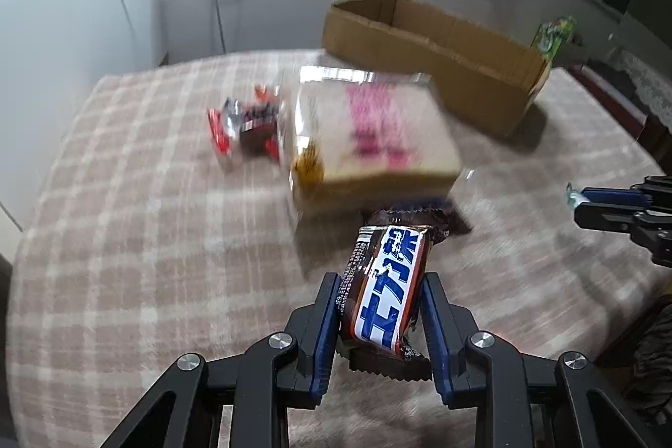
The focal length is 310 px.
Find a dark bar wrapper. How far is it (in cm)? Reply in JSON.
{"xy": [380, 288], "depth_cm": 10.4}
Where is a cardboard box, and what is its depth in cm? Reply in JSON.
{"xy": [489, 79], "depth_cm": 25.5}
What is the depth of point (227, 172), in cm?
20.8
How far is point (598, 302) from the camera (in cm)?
18.9
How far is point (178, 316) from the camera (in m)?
0.137
